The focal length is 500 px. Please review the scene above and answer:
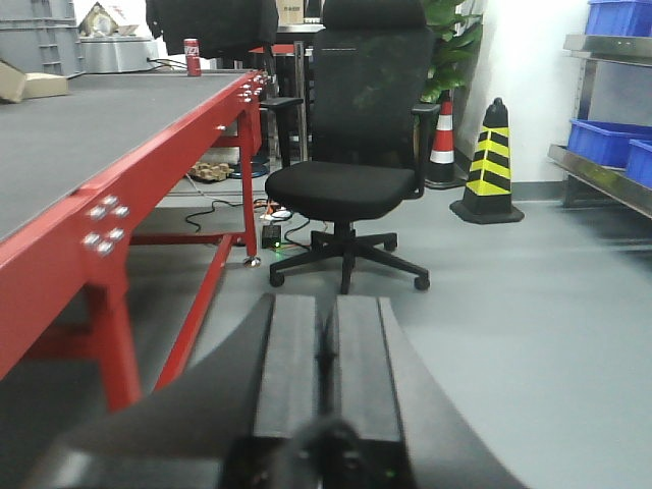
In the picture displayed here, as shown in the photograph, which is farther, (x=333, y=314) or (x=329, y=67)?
(x=329, y=67)

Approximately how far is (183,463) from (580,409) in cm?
158.6

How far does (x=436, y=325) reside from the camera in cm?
173.2

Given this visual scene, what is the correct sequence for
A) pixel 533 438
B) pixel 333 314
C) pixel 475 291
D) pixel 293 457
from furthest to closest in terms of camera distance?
pixel 475 291
pixel 533 438
pixel 333 314
pixel 293 457

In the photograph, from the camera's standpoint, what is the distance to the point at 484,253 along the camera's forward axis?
7.483 feet

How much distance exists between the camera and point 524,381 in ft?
4.806

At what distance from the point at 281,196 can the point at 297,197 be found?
3.94 inches

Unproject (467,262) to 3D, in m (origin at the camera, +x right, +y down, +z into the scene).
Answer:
(0.664, 0.175, 2.190)

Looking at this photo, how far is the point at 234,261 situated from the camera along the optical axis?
2.261 metres

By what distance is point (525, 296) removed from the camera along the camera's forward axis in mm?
1928

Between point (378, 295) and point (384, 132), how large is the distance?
26.59 inches

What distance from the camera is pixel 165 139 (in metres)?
0.913

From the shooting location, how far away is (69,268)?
599 mm

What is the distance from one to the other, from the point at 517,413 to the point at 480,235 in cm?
122.6

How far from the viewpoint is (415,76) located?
215.3 cm

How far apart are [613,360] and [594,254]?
78.5 cm

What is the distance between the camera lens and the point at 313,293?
6.872 feet

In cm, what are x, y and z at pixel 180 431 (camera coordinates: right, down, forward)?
(-1.8, 2.8, 6.9)

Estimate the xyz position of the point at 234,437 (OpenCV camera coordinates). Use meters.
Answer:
(-0.011, 0.029, 0.068)

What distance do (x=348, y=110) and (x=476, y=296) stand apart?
0.891 m

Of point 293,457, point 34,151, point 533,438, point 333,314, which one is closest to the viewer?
point 293,457

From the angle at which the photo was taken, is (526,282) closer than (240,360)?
No

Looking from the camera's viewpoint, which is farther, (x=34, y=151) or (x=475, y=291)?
(x=475, y=291)
